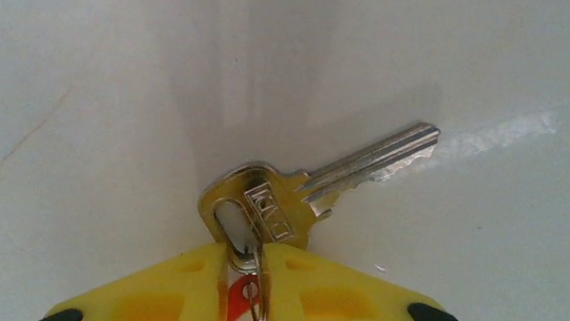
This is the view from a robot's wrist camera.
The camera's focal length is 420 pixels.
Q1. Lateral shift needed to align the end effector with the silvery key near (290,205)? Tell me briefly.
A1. Maybe 1.0 centimetres to the right.

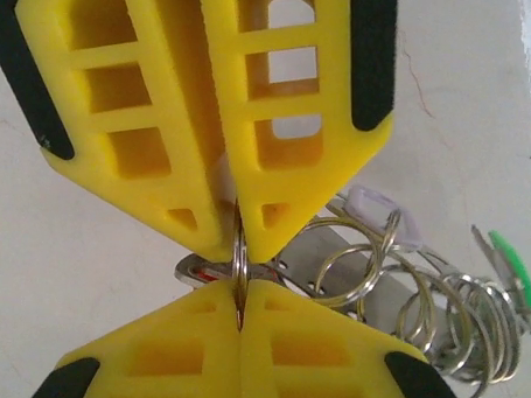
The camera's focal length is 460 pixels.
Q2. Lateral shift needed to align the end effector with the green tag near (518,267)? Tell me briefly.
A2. Maybe 14.5 centimetres to the right.

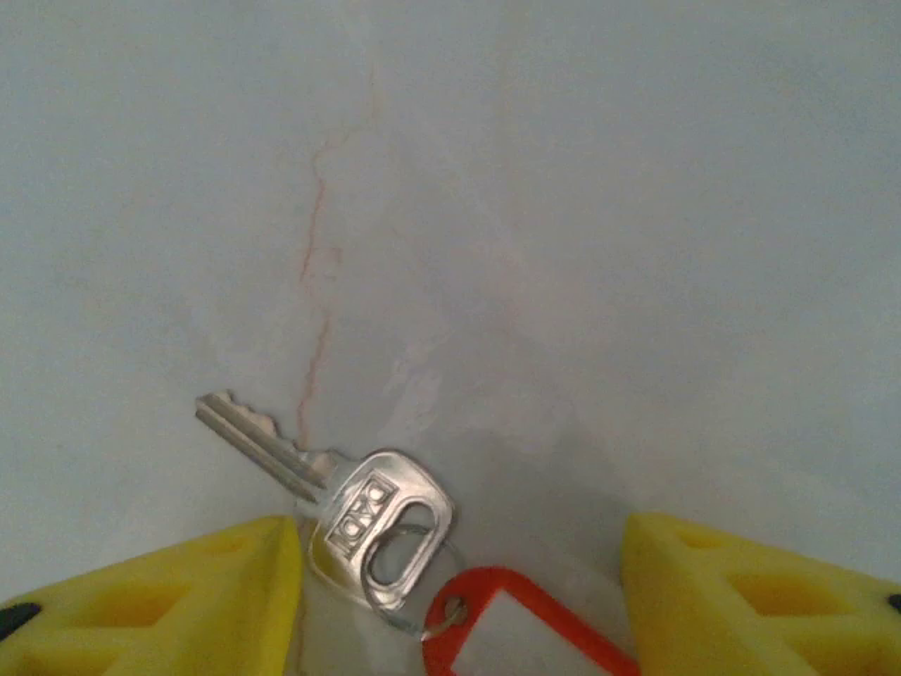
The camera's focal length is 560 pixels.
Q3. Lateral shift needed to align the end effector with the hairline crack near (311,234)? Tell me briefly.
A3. Maybe 3.2 centimetres to the left.

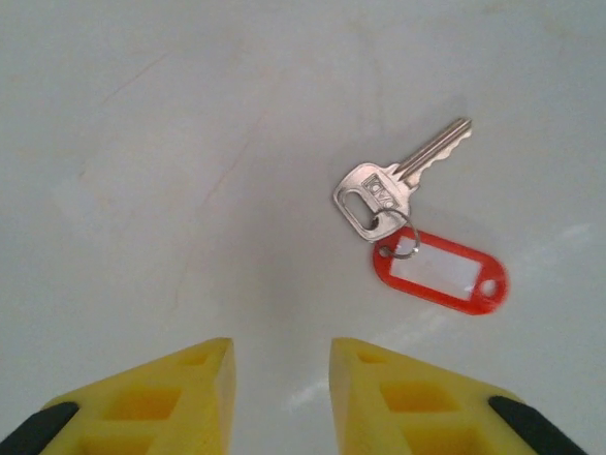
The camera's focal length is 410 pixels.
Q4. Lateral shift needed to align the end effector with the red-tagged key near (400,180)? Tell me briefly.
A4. Maybe 4.0 centimetres to the right.

